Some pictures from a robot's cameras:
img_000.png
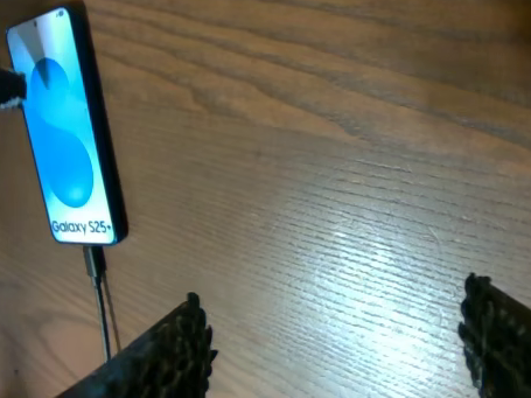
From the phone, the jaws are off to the right as seen in the photo.
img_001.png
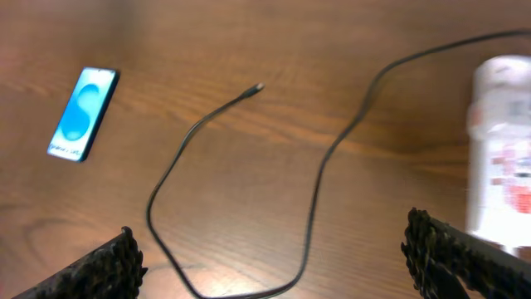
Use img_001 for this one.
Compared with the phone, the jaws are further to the right in the image.
